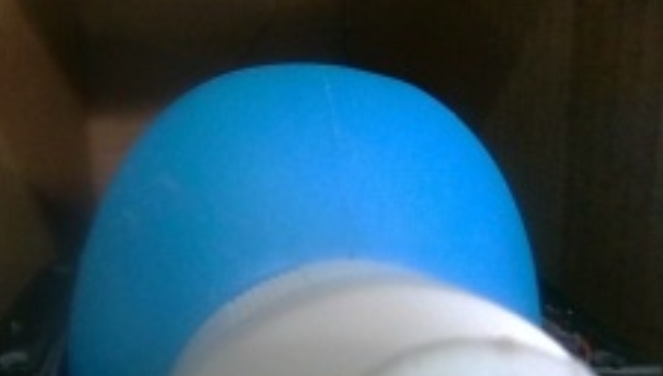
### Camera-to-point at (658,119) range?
I'd say 0.090 m.

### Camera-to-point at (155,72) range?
I'd say 0.220 m.

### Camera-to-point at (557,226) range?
I'd say 0.095 m.

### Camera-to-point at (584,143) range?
I'd say 0.104 m.

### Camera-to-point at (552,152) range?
I'd say 0.098 m.

